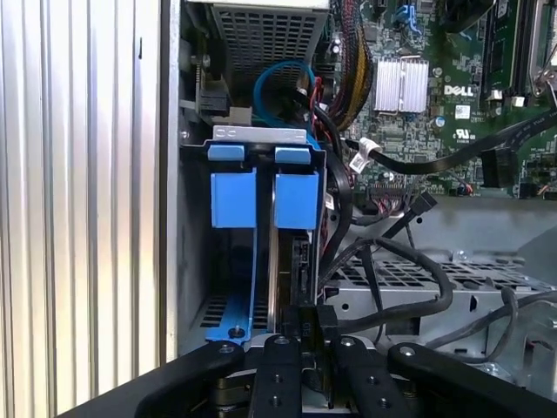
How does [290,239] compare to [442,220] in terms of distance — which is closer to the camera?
[290,239]

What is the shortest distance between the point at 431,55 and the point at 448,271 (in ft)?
0.605

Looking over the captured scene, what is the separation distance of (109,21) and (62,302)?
256 millimetres

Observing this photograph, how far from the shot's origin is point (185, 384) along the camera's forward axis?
0.096 meters

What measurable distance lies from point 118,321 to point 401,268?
26.0cm

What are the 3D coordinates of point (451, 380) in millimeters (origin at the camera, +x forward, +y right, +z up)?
(98, 50, -48)

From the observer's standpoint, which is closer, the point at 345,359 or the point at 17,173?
the point at 345,359

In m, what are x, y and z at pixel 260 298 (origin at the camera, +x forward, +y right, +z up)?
(0.211, -0.011, -0.052)

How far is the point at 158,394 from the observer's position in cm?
8.9

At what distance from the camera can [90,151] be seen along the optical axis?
11.97 inches

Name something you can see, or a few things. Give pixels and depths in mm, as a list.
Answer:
- case wall [170,218]: 151 mm
- disk [296,201]: 164 mm

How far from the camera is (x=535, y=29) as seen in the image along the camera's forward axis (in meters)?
0.288

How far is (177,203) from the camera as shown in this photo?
0.151 metres

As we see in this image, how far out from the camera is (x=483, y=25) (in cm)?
28.9

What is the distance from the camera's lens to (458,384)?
9.6cm

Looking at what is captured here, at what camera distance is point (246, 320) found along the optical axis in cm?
22.1

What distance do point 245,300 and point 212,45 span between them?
176mm

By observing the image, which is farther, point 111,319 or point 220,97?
point 111,319
